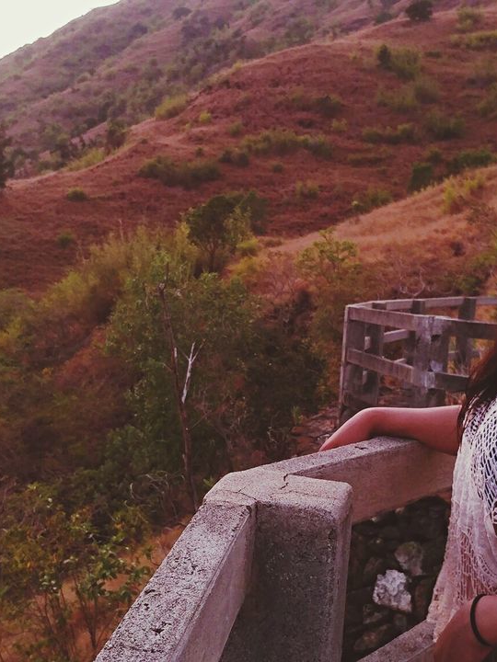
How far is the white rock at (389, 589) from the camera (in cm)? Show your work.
Edges: (394, 569), (394, 610)
Real size ≈ 15.9 cm
Apparent size = 610 − 569 = 41 px
Focal length ≈ 660 px
Distance from the camera = focal length × real size ÷ apparent size = 660 × 15.9 ÷ 41 = 256.0 cm
